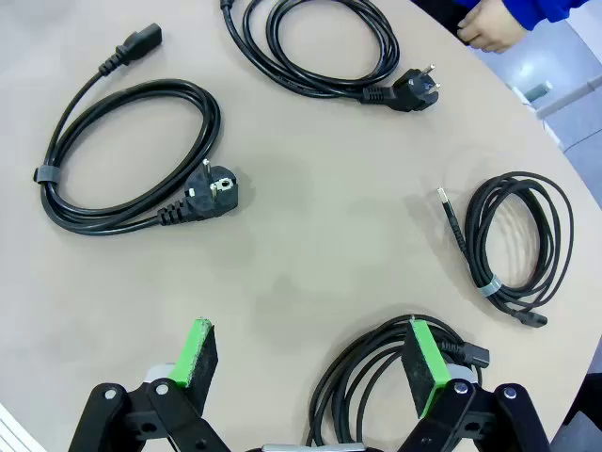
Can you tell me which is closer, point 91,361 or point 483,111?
point 91,361

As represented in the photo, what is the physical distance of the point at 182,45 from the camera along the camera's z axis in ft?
0.86

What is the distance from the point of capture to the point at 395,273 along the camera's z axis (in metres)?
0.27

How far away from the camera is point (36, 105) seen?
230 millimetres

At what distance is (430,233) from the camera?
0.920 ft

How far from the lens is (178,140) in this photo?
25.1cm

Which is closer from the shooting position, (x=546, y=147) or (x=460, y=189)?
(x=460, y=189)

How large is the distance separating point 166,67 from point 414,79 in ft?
0.70

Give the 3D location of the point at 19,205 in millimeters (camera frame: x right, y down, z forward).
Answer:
(-245, -24, 220)

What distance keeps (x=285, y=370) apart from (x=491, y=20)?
54.0 centimetres

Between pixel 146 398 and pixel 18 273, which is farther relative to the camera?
pixel 18 273

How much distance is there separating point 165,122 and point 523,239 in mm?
358

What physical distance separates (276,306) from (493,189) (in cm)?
22.9

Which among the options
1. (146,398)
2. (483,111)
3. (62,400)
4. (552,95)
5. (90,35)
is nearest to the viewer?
(146,398)

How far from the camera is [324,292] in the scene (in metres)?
0.26

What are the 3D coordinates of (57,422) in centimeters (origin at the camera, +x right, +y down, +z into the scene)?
(-21.0, 16.2, 20.4)

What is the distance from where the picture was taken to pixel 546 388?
0.29 metres

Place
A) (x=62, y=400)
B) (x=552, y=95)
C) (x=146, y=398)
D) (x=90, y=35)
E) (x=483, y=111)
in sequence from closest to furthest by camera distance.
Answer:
(x=146, y=398)
(x=62, y=400)
(x=90, y=35)
(x=483, y=111)
(x=552, y=95)

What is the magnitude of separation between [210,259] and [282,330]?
0.250 feet

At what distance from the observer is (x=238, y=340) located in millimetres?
242

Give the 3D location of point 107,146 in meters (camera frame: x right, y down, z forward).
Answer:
(-0.159, -0.071, 0.240)

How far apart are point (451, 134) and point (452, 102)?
0.04 m

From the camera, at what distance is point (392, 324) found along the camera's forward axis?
0.847 ft
